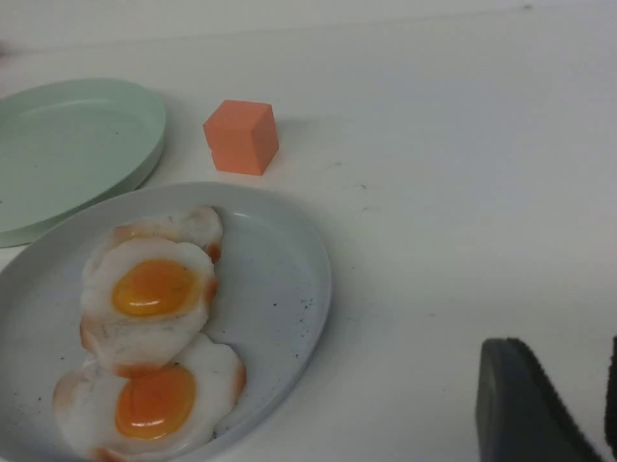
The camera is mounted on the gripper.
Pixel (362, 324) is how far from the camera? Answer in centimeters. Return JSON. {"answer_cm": 29.0}
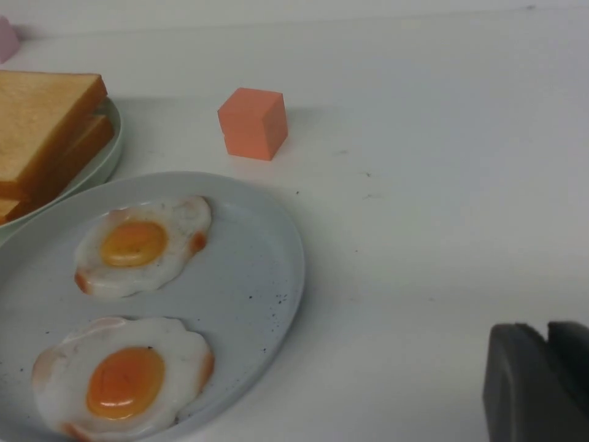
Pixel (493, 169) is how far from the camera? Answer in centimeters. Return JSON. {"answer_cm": 35.2}
